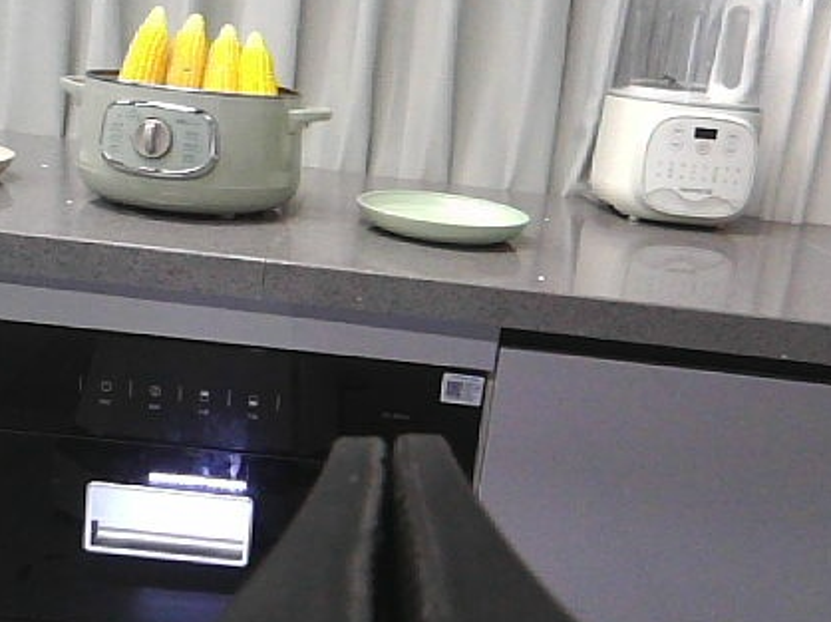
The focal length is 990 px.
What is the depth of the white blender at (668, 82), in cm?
142.7
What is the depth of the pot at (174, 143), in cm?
103.5
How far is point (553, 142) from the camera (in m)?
1.53
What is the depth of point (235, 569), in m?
1.00
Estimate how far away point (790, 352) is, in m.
0.92
